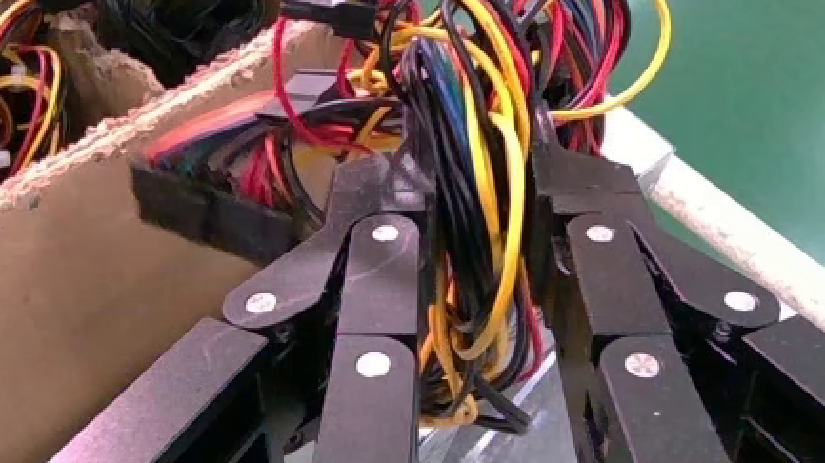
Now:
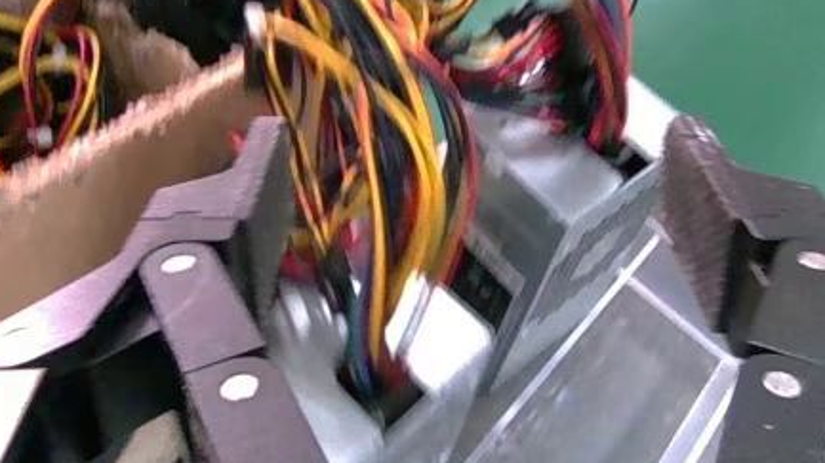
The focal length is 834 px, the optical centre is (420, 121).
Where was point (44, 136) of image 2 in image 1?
[1, 159]
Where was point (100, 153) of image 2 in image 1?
[57, 176]
